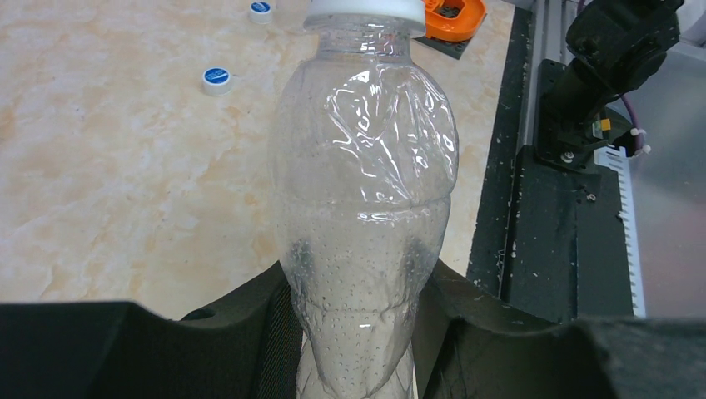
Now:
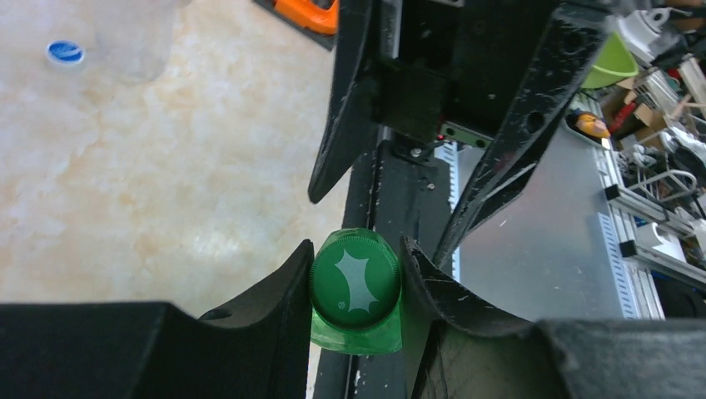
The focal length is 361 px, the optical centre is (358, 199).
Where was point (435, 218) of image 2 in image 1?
[601, 235]
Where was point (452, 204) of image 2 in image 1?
[625, 220]
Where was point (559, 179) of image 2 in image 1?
out of view
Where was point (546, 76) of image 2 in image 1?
moved
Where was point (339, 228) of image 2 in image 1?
[470, 242]
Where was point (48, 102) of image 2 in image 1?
[200, 117]
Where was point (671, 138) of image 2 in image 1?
out of view
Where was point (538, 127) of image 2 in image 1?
moved
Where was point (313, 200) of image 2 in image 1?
moved
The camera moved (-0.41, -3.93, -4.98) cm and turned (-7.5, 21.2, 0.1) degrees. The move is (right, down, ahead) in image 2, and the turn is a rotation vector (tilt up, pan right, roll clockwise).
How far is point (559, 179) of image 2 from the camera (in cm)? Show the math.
Match in image 1: out of view, so can't triangulate
Depth ≈ 67.2 cm
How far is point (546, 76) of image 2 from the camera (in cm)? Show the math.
Match in image 1: it moved, so can't triangulate
Depth ≈ 14.7 cm
